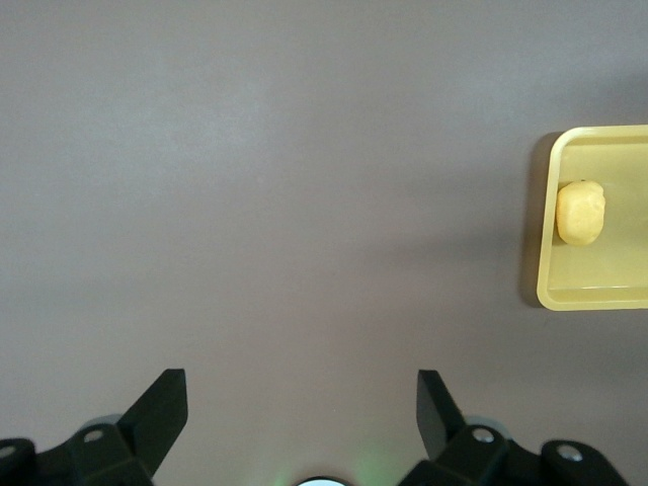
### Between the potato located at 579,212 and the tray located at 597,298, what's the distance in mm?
153 mm

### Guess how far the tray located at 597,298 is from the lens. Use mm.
583 mm

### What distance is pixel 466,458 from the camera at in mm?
95 mm

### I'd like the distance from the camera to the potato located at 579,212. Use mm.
523 mm

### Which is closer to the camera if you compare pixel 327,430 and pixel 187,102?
Pixel 187,102

